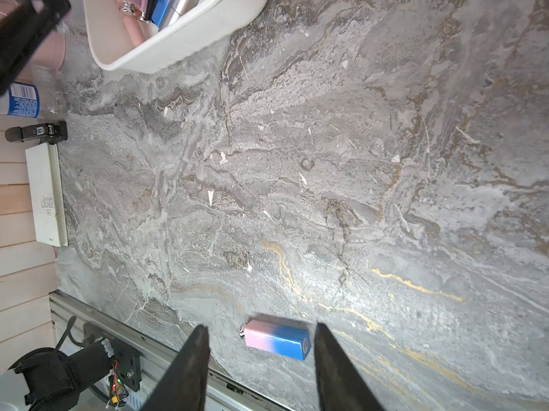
Is the gripper's aim off the white storage box at pixel <233, 6> by no more than 5 cm? Yes or no?
Answer:
No
how far in front of the tool tip is the white storage box at pixel <233, 6>, along the approach
Answer:
20.1 cm
